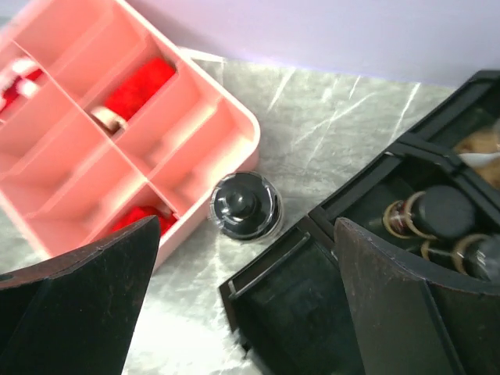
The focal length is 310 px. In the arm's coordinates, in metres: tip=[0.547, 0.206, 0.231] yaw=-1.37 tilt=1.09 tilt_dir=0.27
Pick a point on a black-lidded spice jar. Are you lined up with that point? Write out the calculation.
Black-lidded spice jar: pixel (245, 202)
Spot straight below the gripper: (267, 235)
Gap right in the picture ≈ -0.012 m
Gap up in the picture ≈ 0.021 m
Picture right, in the arm's axes = (cos(yaw), sin(yaw)) = (cos(-1.37), sin(-1.37)) = (0.199, -0.980)
Picture up, in the arm's axes = (-sin(yaw), cos(yaw)) = (0.980, 0.199)
Move = gap right · picture right + gap up · picture up = -0.012 · (0.199, -0.980) + 0.021 · (0.980, 0.199) = (0.018, 0.016) m
Target = tip + move = (0.547, 0.206) + (0.018, 0.016) = (0.565, 0.222) m
Length of the move = √(0.018² + 0.016²) = 0.024 m
Lined up (within 0.02 m)? 0.024 ≥ 0.02, so no
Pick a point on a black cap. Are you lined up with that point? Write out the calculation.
Black cap: pixel (443, 212)
Spot straight below the gripper: (267, 235)
Gap right in the picture ≈ 0.134 m
Gap up in the picture ≈ 0.017 m
Picture right, in the arm's axes = (cos(yaw), sin(yaw)) = (cos(-1.37), sin(-1.37)) = (0.199, -0.980)
Picture up, in the arm's axes = (-sin(yaw), cos(yaw)) = (0.980, 0.199)
Move = gap right · picture right + gap up · picture up = 0.134 · (0.199, -0.980) + 0.017 · (0.980, 0.199) = (0.043, -0.128) m
Target = tip + move = (0.547, 0.206) + (0.043, -0.128) = (0.590, 0.078) m
Length of the move = √(0.043² + (-0.128)²) = 0.135 m
Lined up (within 0.02 m)? 0.135 ≥ 0.02, so no
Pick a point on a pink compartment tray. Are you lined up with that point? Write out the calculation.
Pink compartment tray: pixel (63, 150)
Spot straight below the gripper: (267, 235)
Gap right in the picture ≈ -0.247 m
Gap up in the picture ≈ 0.102 m
Picture right, in the arm's axes = (cos(yaw), sin(yaw)) = (cos(-1.37), sin(-1.37)) = (0.199, -0.980)
Picture up, in the arm's axes = (-sin(yaw), cos(yaw)) = (0.980, 0.199)
Move = gap right · picture right + gap up · picture up = -0.247 · (0.199, -0.980) + 0.102 · (0.980, 0.199) = (0.051, 0.262) m
Target = tip + move = (0.547, 0.206) + (0.051, 0.262) = (0.598, 0.468) m
Length of the move = √(0.051² + 0.262²) = 0.267 m
Lined up (within 0.02 m)? 0.267 ≥ 0.02, so no
